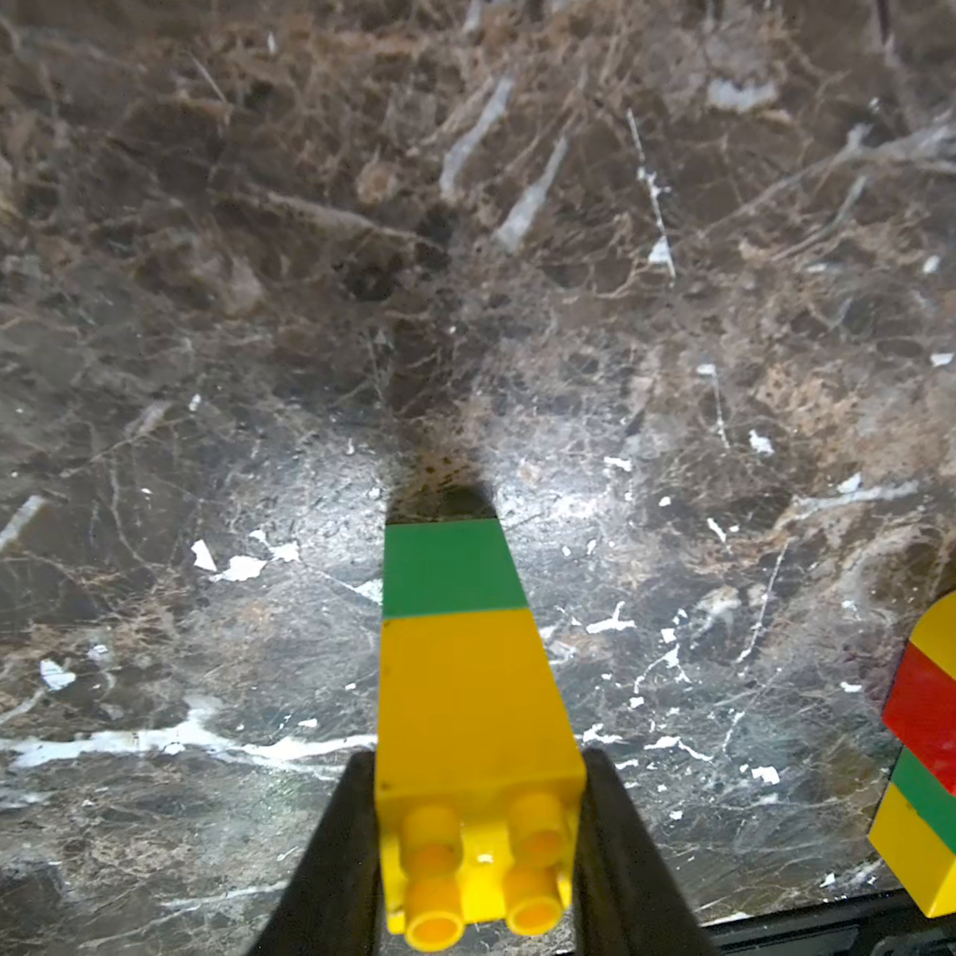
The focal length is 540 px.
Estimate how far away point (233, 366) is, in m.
0.12
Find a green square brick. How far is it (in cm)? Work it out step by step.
Location: (450, 572)
Edge pixels: (383, 572), (512, 562)
Span in the image = sqrt((512 - 383)^2 + (572 - 562)^2) = 129 px
Physical span: about 3.1 cm
Depth = focal length * physical span / span in the image = 540 * 3.1 / 129 = 13.0 cm
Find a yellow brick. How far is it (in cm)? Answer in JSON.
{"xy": [950, 884], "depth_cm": 20.9}
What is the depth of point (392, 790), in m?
0.08
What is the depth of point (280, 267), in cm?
11.6
